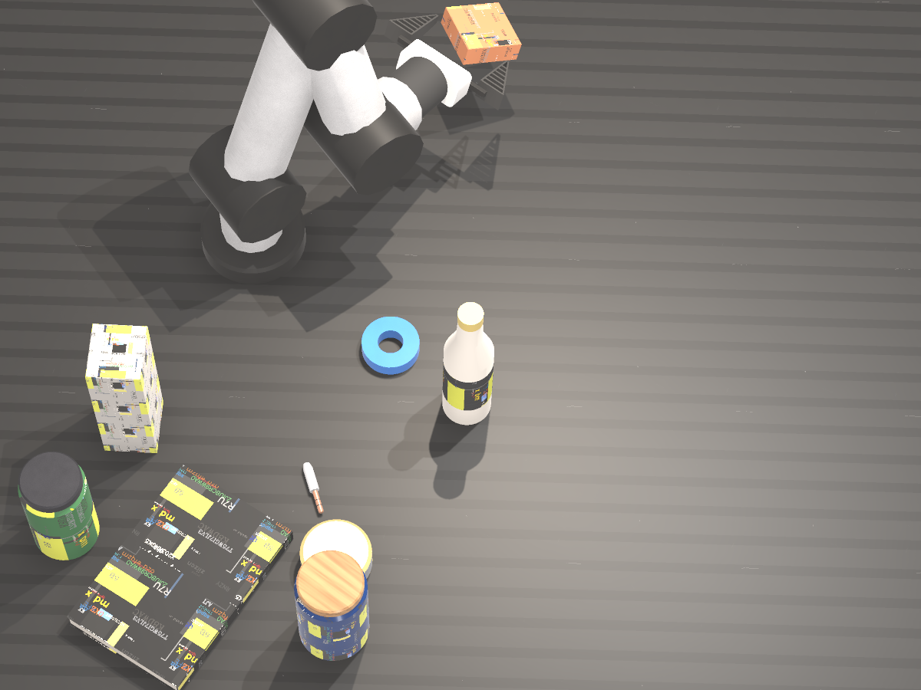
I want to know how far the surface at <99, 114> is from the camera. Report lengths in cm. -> 311 cm
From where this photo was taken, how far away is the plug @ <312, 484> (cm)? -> 286 cm
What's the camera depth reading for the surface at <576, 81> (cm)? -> 315 cm
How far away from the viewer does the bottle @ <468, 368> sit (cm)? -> 278 cm
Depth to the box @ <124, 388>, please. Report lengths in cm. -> 273 cm
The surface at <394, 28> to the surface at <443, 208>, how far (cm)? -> 25 cm
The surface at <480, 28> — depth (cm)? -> 298 cm
